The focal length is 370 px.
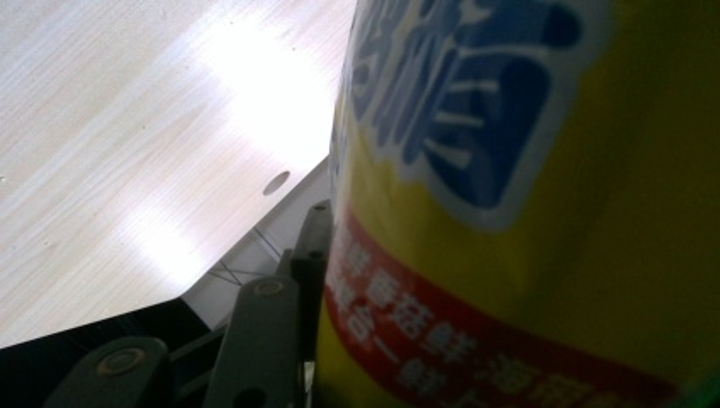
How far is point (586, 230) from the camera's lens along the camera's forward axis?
4.6 centimetres

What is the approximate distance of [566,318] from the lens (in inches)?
1.87

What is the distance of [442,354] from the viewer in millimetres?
53

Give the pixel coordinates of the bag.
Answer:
[527, 213]

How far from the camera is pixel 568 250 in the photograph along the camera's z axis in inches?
1.81

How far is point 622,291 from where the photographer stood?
0.046 meters

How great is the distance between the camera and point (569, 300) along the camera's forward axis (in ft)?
0.154

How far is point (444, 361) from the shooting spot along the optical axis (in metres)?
0.053

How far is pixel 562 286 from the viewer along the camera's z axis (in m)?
0.047
